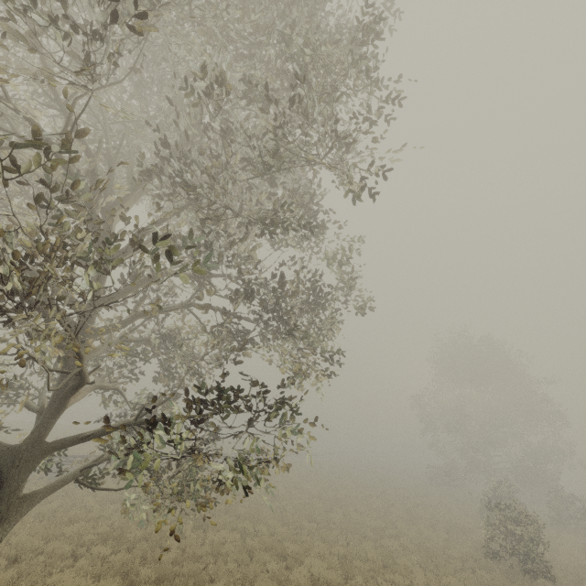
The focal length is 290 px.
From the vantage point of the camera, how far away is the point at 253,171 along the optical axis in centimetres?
644

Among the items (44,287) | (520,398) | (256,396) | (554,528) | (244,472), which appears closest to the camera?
(44,287)

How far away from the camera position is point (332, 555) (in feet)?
40.1

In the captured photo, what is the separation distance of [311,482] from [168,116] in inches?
1142

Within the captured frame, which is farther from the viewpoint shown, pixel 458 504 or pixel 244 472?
pixel 458 504

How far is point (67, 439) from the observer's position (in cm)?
638

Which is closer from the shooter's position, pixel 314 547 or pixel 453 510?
pixel 314 547

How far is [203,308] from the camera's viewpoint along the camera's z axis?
741 cm

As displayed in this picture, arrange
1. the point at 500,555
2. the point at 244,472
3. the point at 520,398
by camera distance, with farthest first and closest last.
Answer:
the point at 520,398
the point at 500,555
the point at 244,472

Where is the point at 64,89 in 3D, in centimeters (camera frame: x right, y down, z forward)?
(-264, -235, 338)

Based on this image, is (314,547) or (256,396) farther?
(314,547)

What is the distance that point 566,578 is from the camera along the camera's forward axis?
13.4 meters

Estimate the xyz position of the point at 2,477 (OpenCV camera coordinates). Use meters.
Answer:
(-6.06, 3.84, 6.11)

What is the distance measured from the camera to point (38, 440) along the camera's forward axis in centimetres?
650

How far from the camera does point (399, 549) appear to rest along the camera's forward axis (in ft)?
42.7

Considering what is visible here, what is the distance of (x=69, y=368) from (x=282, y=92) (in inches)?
380

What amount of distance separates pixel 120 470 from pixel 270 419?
112 inches

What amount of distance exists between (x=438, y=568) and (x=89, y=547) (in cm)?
1408

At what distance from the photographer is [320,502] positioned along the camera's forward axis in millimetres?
19438
